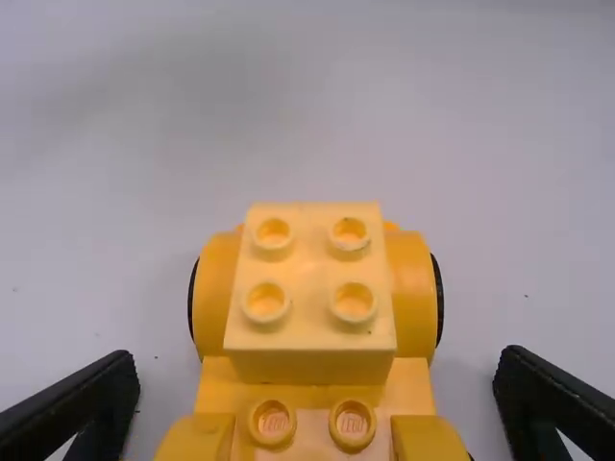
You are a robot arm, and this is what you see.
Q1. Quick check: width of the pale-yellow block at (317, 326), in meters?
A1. 0.031m

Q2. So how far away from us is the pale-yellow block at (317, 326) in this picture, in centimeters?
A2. 7.0cm

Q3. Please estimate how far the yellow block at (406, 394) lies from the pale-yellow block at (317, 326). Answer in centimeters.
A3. 2.7cm

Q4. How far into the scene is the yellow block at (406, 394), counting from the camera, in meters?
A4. 0.080m

